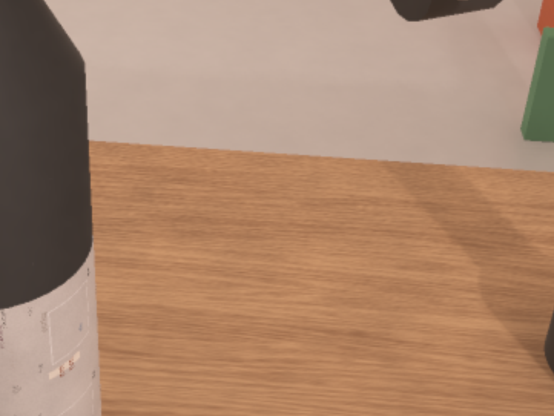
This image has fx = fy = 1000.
1. Quick one: depth of pixel [34, 123]?
~0.335 meters
2. For pixel [390, 13] and pixel [83, 404], which is farther from the camera?
pixel [390, 13]
3. distance camera pixel [43, 340]
~0.390 meters
4. Let me know whether pixel [198, 399] is farther from the camera than 0.4 meters.
yes
5. What's the distance from my viewpoint to pixel [83, 275]?
~0.397 meters
6. what is distance of pixel [330, 69] to the camera
~2.539 meters
